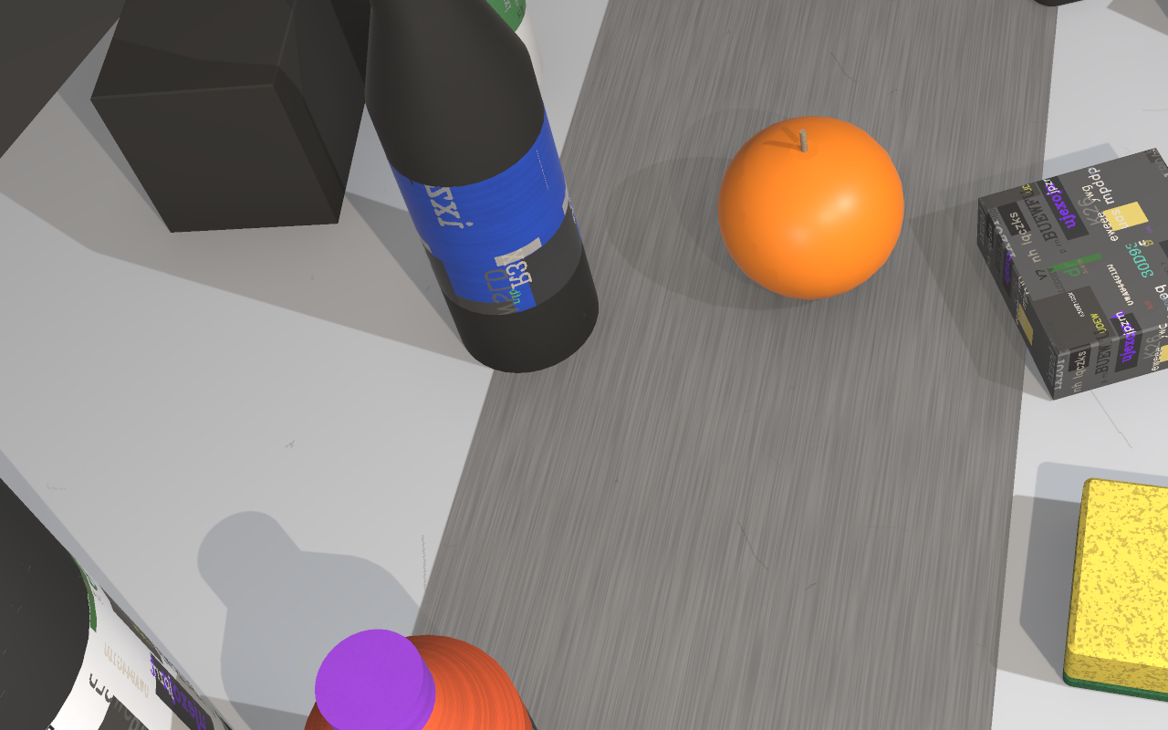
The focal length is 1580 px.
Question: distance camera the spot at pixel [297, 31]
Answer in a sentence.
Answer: From where the picture was taken, the spot at pixel [297, 31] is about 67.1cm away.

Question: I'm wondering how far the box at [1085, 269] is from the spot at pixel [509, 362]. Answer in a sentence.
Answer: Going straight from the spot at pixel [509, 362] to the box at [1085, 269] covers 22.6cm.

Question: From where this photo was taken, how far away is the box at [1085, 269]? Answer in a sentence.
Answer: The box at [1085, 269] appears at a camera distance of 59.0cm.

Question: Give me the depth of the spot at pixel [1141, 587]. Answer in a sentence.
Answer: The spot at pixel [1141, 587] sits 51.6cm from the camera.

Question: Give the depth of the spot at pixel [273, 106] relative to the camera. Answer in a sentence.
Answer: The spot at pixel [273, 106] sits 65.3cm from the camera.

